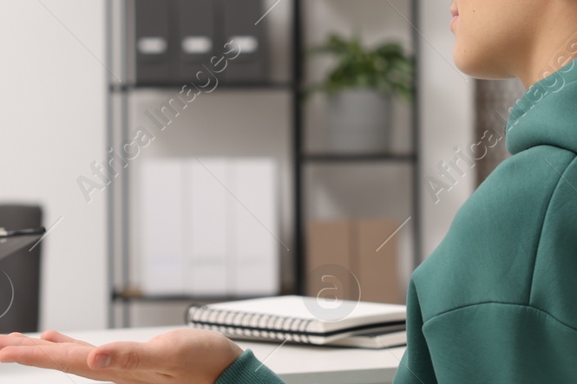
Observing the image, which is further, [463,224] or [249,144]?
[249,144]

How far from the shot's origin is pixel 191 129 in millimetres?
3236

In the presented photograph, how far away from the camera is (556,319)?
0.68 metres

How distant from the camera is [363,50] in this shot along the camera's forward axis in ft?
10.1

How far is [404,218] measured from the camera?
326cm

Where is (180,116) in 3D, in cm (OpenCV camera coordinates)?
(-34, -24, 323)

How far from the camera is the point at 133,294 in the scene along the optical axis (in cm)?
300

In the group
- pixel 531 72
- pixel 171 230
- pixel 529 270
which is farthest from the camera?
pixel 171 230

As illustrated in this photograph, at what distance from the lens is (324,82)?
3107 mm

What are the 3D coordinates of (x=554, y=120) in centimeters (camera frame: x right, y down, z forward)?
(18, -5, 74)

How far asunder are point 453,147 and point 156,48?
0.96 metres

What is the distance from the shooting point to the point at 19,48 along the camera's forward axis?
3168mm

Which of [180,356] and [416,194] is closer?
[180,356]

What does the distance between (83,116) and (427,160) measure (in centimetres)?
106

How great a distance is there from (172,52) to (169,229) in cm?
50

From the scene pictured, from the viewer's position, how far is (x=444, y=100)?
323 cm

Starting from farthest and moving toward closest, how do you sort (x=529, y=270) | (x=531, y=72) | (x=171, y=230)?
(x=171, y=230) > (x=531, y=72) > (x=529, y=270)

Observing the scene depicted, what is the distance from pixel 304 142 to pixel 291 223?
26cm

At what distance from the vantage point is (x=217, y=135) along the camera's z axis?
3.25 meters

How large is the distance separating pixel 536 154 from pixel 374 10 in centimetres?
258

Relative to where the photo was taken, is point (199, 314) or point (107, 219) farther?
point (107, 219)

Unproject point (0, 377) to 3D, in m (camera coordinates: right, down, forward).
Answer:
(-0.28, 0.18, 0.99)

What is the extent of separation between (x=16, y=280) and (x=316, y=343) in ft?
3.12
